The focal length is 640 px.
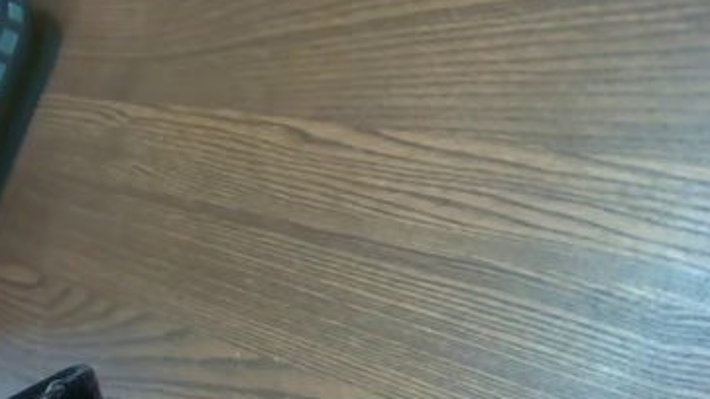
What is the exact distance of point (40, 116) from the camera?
63.5 centimetres

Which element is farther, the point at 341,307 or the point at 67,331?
the point at 67,331

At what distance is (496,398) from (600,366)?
6.0cm

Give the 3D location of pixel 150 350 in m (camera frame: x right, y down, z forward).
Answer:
(-0.149, 0.111, 0.491)

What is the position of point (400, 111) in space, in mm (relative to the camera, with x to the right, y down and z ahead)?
(31, -59, 420)

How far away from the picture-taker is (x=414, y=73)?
0.421m

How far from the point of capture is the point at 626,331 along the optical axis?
0.320m

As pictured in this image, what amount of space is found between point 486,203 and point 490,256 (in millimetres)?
32

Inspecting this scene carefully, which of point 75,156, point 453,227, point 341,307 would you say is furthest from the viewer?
point 75,156

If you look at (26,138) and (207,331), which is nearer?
(207,331)

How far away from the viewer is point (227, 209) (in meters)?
0.482

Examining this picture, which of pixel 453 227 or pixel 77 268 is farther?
pixel 77 268

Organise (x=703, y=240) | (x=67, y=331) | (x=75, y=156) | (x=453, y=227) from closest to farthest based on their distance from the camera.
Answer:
1. (x=703, y=240)
2. (x=453, y=227)
3. (x=67, y=331)
4. (x=75, y=156)

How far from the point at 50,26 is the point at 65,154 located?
0.509ft

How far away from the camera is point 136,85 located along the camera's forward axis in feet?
1.869

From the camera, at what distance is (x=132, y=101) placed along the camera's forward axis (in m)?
0.568

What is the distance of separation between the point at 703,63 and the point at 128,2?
0.498 m

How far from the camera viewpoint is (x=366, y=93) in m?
0.438

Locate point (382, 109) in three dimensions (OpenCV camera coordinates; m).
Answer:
(0.020, -0.061, 0.428)

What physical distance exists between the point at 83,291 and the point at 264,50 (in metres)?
0.248

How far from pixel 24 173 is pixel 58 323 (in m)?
0.161

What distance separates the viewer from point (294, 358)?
42.3 cm

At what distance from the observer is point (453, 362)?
0.366 metres
